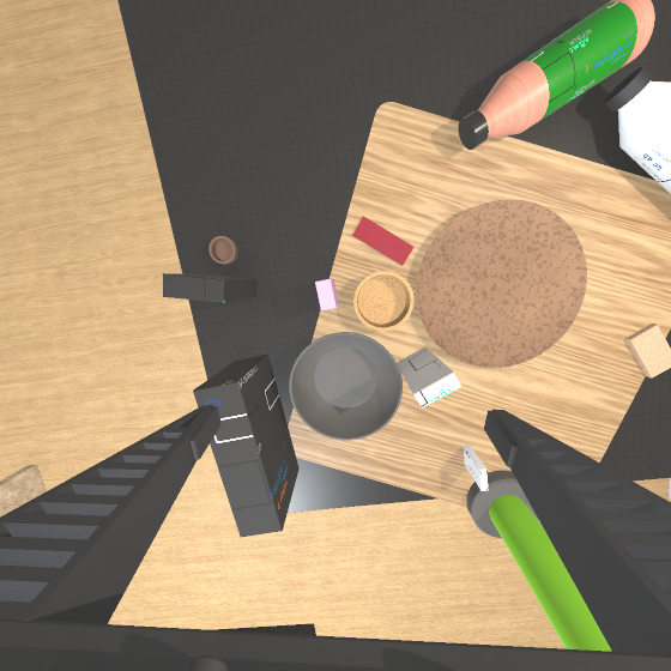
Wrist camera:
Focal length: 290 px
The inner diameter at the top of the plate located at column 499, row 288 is 188 mm.
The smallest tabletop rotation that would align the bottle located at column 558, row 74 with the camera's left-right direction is 32 deg.
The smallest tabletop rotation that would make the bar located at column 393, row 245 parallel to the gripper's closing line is 30 deg.
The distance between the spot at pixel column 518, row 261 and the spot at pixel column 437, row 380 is 187 mm.
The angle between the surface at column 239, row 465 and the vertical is 90 deg.
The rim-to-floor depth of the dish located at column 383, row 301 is 20 mm.
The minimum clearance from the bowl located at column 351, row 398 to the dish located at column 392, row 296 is 10 mm.
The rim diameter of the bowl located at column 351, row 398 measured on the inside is 127 mm.
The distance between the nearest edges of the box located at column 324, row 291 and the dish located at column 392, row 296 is 18 mm.
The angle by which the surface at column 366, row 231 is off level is 0 deg.
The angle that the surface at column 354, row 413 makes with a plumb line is 51 deg.
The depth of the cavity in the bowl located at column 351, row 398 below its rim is 35 mm.
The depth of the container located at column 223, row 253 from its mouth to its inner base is 11 mm.
